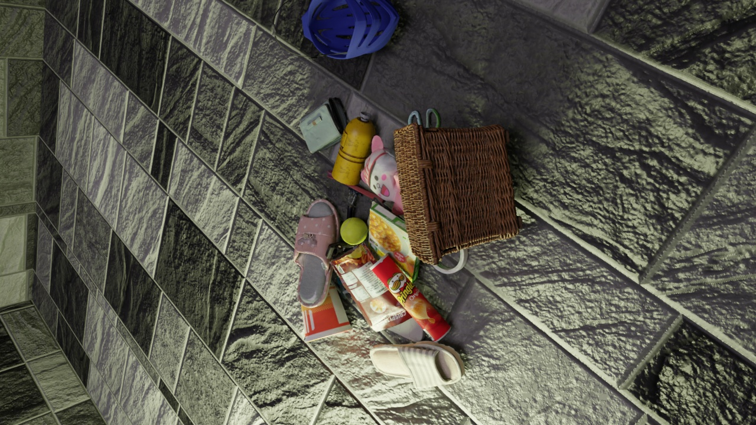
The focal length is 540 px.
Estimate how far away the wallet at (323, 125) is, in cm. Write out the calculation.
Edges: (301, 134), (346, 114)
Physical span ≈ 12.0 cm
Span in pixels = sqrt((346 - 301)^2 + (134 - 114)^2) = 49 px
Distance = focal length * physical span / span in pixels = 540 * 12.0 / 49 = 132.2 cm
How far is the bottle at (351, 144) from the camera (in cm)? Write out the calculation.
Edges: (365, 112), (345, 185)
Physical span ≈ 17.3 cm
Span in pixels = sqrt((365 - 345)^2 + (185 - 112)^2) = 76 px
Distance = focal length * physical span / span in pixels = 540 * 17.3 / 76 = 122.9 cm
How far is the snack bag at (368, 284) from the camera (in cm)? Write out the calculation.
Edges: (348, 253), (393, 326)
Physical span ≈ 20.0 cm
Span in pixels = sqrt((393 - 348)^2 + (326 - 253)^2) = 86 px
Distance = focal length * physical span / span in pixels = 540 * 20.0 / 86 = 125.6 cm
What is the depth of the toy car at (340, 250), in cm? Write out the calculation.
Edges: (326, 257), (357, 244)
Physical span ≈ 8.0 cm
Span in pixels = sqrt((357 - 326)^2 + (257 - 244)^2) = 34 px
Distance = focal length * physical span / span in pixels = 540 * 8.0 / 34 = 127.1 cm
